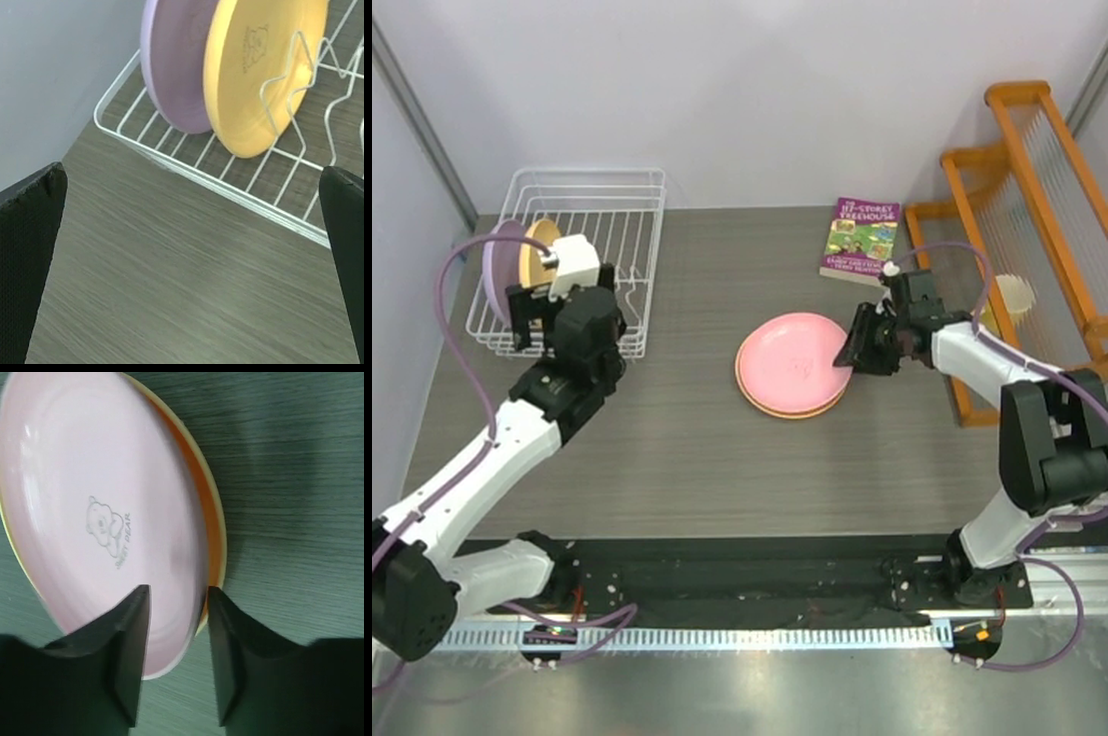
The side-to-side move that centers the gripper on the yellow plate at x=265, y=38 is 0.06 metres right.
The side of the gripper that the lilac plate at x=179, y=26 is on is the left.
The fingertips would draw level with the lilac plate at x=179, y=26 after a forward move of 0.22 metres.
